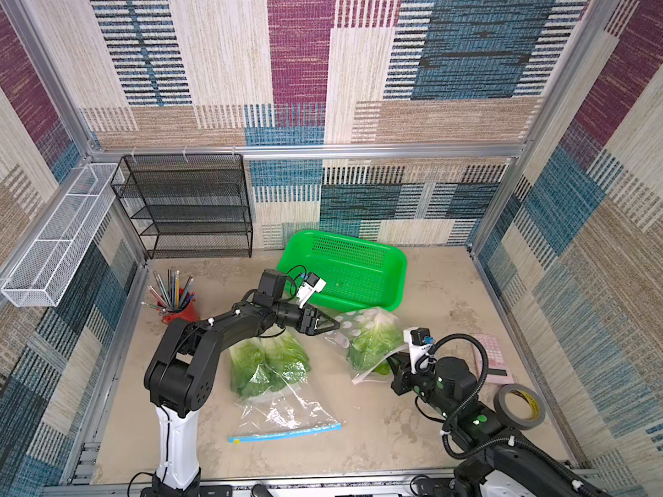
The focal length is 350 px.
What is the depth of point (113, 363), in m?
1.000
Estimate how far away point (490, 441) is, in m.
0.574
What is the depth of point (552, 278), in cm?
89.8
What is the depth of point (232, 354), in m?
0.878
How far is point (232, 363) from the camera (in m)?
0.872
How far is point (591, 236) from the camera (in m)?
0.771
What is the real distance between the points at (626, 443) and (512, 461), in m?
0.381
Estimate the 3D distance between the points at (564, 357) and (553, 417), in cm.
17.6
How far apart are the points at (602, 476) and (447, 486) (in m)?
0.351
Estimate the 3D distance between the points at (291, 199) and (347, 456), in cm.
75.1
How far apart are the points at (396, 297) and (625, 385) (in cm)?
50.4
